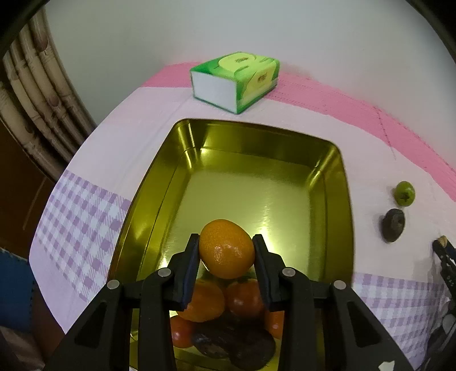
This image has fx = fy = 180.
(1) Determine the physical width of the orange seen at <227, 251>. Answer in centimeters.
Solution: about 3.3 cm
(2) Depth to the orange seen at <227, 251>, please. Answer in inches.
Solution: about 3.9 in
